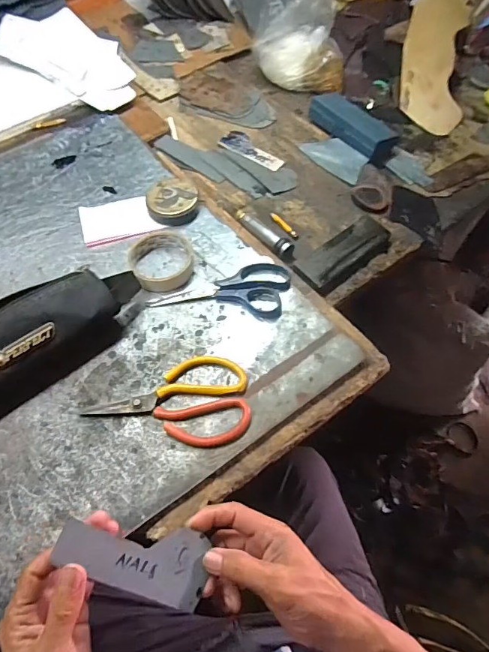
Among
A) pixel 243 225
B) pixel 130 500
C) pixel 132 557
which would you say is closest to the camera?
pixel 132 557

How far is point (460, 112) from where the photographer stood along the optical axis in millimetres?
826

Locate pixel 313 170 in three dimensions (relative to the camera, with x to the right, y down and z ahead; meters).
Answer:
(0.112, -0.255, 0.726)

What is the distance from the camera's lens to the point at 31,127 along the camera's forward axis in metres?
0.724

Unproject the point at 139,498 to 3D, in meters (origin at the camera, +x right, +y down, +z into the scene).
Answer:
(-0.104, 0.171, 0.417)

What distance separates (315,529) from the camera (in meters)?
0.652

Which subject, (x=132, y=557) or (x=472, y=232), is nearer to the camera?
(x=132, y=557)

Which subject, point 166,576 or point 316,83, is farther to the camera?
point 316,83

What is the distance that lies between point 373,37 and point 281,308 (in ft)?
2.165

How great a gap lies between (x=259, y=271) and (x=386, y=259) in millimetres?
197

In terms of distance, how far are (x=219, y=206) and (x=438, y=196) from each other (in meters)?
0.364

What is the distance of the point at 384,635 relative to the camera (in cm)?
33.9

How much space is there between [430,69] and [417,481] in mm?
1058

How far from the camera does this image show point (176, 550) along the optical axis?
34.5 cm

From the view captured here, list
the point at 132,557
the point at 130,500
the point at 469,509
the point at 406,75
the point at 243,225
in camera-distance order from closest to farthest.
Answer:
the point at 132,557 → the point at 130,500 → the point at 243,225 → the point at 406,75 → the point at 469,509

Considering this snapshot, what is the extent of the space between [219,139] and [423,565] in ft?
4.001

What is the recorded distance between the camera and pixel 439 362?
1162mm

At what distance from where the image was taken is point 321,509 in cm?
68.2

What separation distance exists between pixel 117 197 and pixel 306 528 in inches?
22.77

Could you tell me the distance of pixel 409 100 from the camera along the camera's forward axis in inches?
32.48

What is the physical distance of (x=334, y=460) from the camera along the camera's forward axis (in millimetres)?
1351

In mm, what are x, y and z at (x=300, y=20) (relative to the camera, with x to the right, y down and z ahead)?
(95, -532, 773)

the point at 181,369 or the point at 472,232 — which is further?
the point at 472,232
